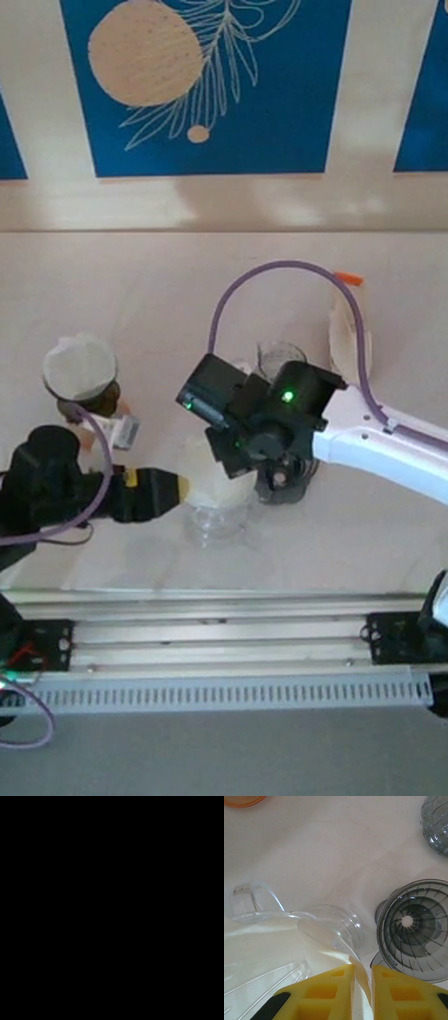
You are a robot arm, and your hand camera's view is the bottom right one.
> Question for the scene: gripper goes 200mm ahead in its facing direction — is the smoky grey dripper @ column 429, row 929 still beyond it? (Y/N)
N
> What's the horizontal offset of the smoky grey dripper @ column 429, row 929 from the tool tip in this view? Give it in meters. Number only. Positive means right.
+0.087
